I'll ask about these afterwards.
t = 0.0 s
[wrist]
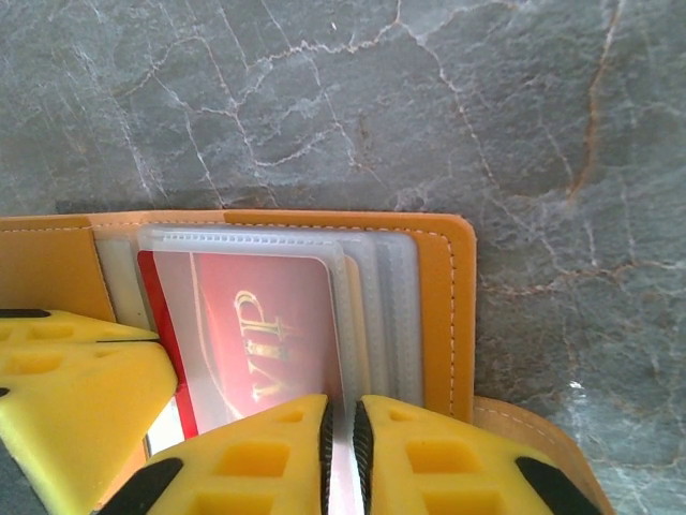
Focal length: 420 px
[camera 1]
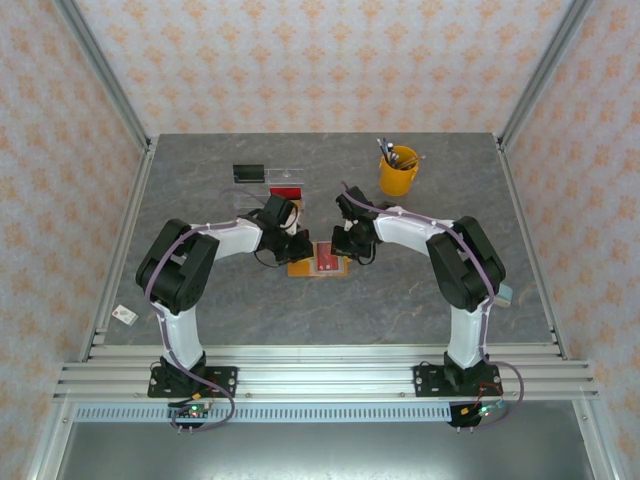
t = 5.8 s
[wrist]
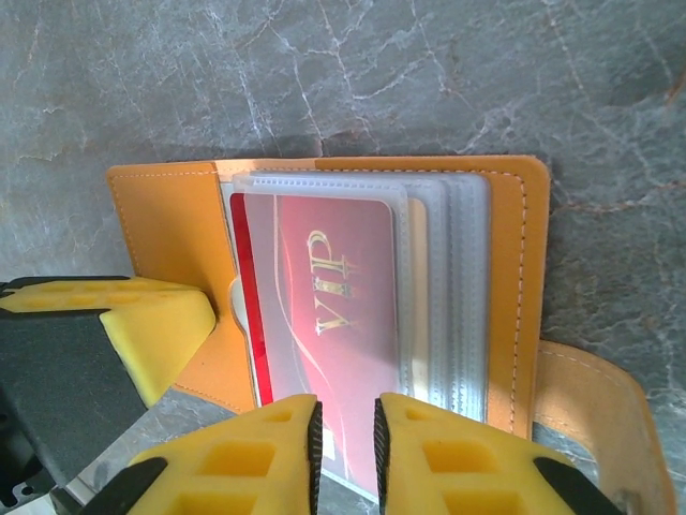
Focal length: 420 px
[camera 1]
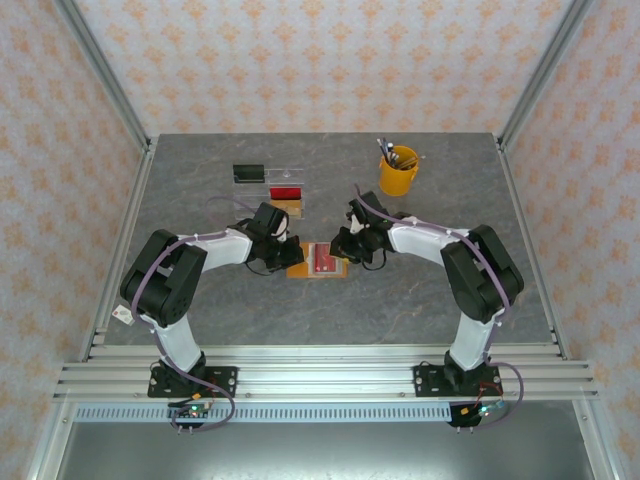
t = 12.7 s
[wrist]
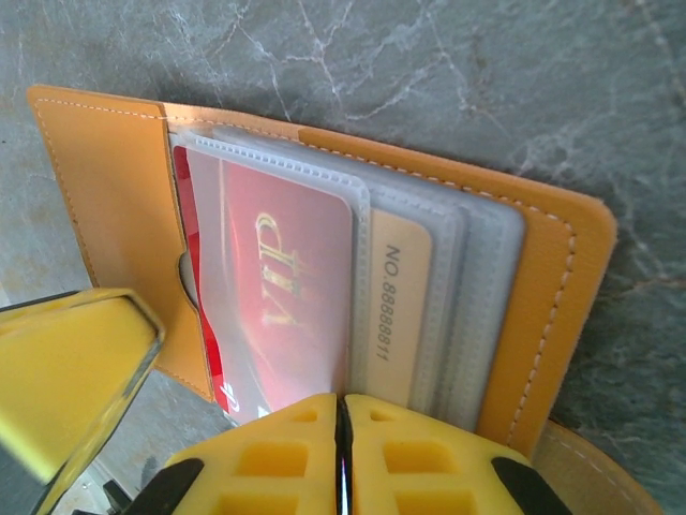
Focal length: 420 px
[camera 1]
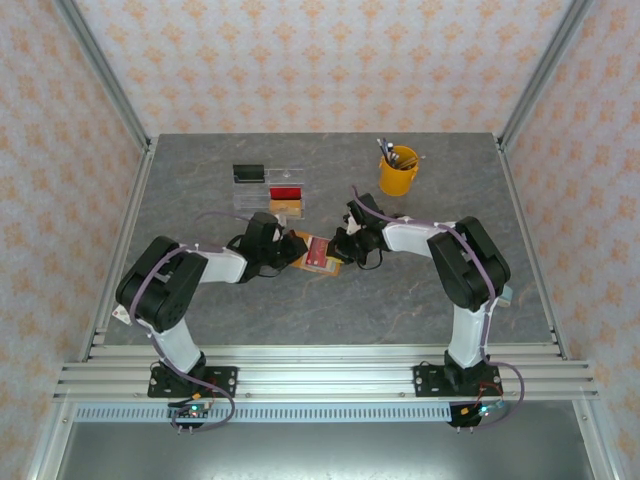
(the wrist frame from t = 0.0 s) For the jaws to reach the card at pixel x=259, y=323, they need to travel 2.1 cm left, 1.6 cm up and 1.1 cm forward.
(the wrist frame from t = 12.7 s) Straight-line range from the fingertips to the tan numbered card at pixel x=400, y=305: 3.5 cm.
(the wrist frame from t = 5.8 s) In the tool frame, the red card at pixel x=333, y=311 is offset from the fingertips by 0.4 cm left, 1.1 cm up and 2.4 cm forward.
